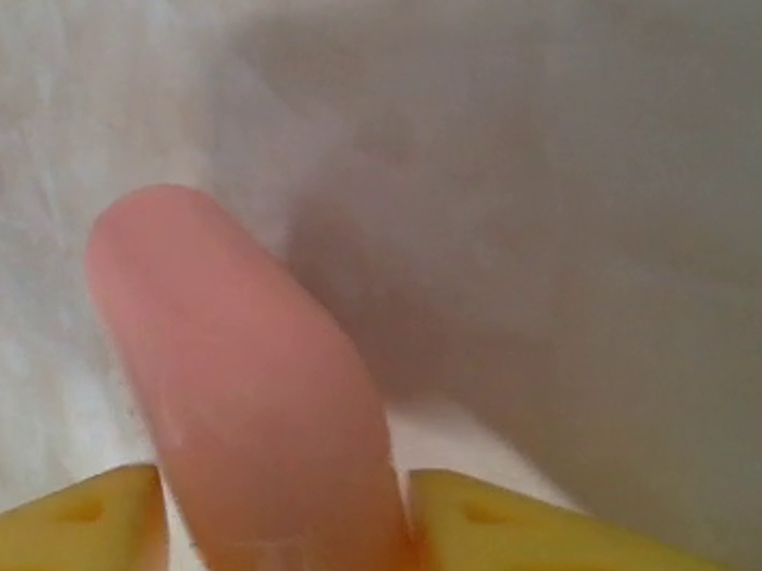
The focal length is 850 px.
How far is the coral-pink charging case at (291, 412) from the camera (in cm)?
8.3
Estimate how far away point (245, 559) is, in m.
0.080
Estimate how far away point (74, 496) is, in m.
0.083
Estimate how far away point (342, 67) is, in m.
0.110
